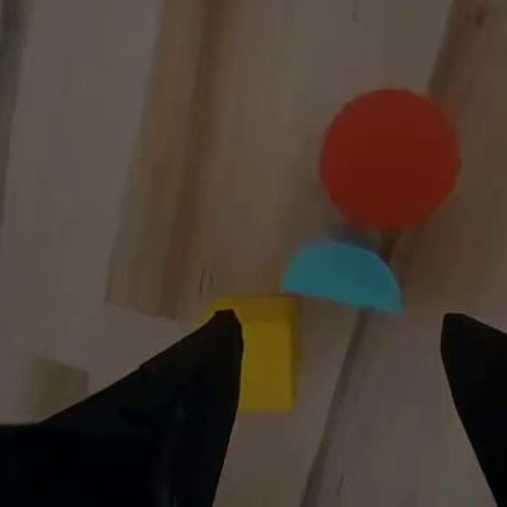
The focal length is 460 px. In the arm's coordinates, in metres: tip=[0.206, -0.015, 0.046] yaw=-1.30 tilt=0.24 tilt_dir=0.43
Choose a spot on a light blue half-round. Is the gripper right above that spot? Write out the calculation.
Light blue half-round: pixel (342, 276)
Where the gripper would land: (346, 311)
Error right in the image ~ -0.001 m
Error up in the image ~ 0.011 m
Image right, in the arm's axes = (cos(yaw), sin(yaw)) = (cos(-1.30), sin(-1.30)) = (0.267, -0.964)
Image up, in the arm's axes = (-sin(yaw), cos(yaw)) = (0.964, 0.267)
Move = error right * image right + error up * image up = -0.001 * (0.267, -0.964) + 0.011 * (0.964, 0.267) = (0.010, 0.004) m
New position = tip + move = (0.206, -0.015) + (0.010, 0.004) = (0.216, -0.011) m
Length of the move = sqrt(0.010**2 + 0.004**2) = 0.011 m
Lined up (within 0.02 m)? 0.011 < 0.02, so yes
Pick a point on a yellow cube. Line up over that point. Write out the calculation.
Yellow cube: pixel (257, 351)
Where the gripper would land: (346, 311)
Error right in the image ~ -0.028 m
Error up in the image ~ -0.013 m
Image right, in the arm's axes = (cos(yaw), sin(yaw)) = (cos(-1.30), sin(-1.30)) = (0.267, -0.964)
Image up, in the arm's axes = (-sin(yaw), cos(yaw)) = (0.964, 0.267)
Move = error right * image right + error up * image up = -0.028 * (0.267, -0.964) + (-0.013) * (0.964, 0.267) = (-0.020, 0.024) m
New position = tip + move = (0.206, -0.015) + (-0.020, 0.024) = (0.186, 0.009) m
Length of the move = sqrt((-0.020)**2 + 0.024**2) = 0.031 m
Lined up to begin with (within 0.02 m)? 0.031 >= 0.02, so no
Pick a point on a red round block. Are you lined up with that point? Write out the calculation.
Red round block: pixel (390, 159)
Where the gripper would land: (346, 311)
Error right in the image ~ 0.008 m
Error up in the image ~ 0.041 m
Image right, in the arm's axes = (cos(yaw), sin(yaw)) = (cos(-1.30), sin(-1.30)) = (0.267, -0.964)
Image up, in the arm's axes = (-sin(yaw), cos(yaw)) = (0.964, 0.267)
Move = error right * image right + error up * image up = 0.008 * (0.267, -0.964) + 0.041 * (0.964, 0.267) = (0.042, 0.003) m
New position = tip + move = (0.206, -0.015) + (0.042, 0.003) = (0.248, -0.012) m
Length of the move = sqrt(0.042**2 + 0.003**2) = 0.042 m
Lined up (within 0.02 m)? 0.042 >= 0.02, so no
